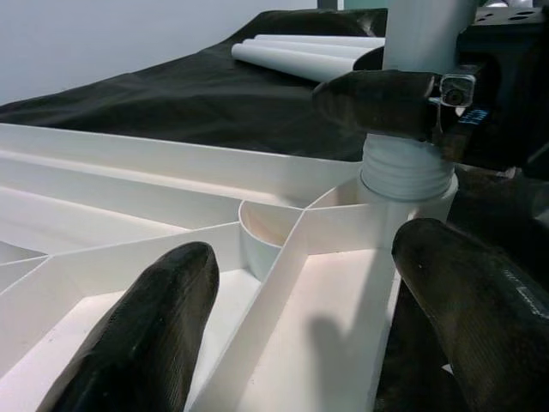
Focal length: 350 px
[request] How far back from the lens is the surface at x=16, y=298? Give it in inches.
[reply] About 6.6in
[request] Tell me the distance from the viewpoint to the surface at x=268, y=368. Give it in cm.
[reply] About 14.7cm
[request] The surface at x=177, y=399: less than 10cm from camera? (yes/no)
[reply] Yes
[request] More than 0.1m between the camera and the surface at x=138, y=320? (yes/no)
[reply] No
